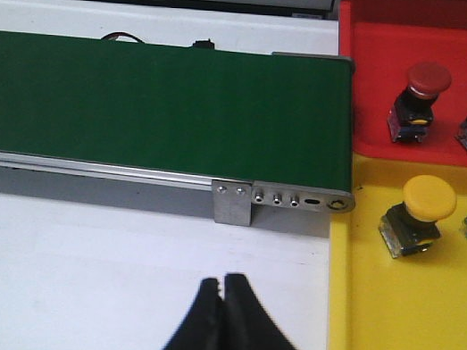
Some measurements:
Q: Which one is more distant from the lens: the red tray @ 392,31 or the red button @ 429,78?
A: I think the red tray.
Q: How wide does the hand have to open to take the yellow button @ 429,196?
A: My estimate is 3.6 cm.
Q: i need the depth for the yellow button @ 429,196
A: 32.2 cm or so.
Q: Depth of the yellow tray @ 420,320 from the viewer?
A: 34.9 cm, roughly.
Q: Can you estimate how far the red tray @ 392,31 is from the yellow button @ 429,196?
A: They're about 29.9 cm apart.
